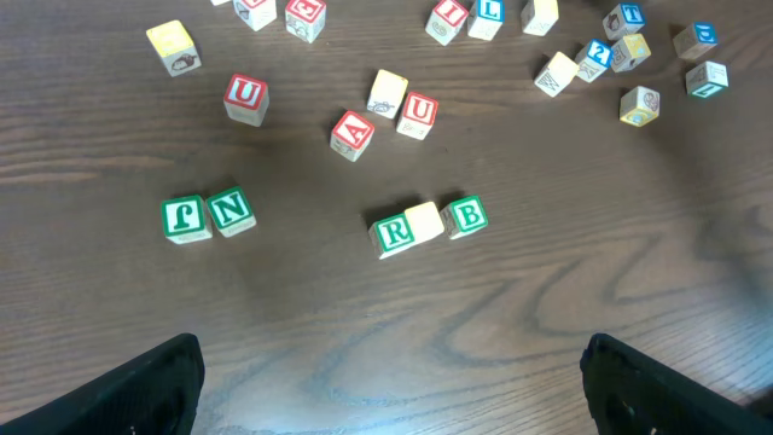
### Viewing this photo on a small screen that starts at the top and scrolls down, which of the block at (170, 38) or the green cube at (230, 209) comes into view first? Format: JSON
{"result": "the block"}

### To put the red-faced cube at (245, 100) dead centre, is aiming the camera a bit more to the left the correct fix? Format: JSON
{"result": "yes"}

